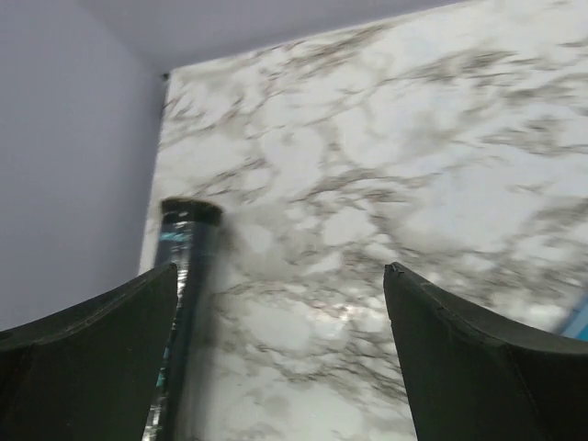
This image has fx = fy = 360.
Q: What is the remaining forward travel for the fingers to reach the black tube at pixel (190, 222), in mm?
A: 155 millimetres.
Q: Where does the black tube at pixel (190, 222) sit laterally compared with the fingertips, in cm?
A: Left: 10.1 centimetres.
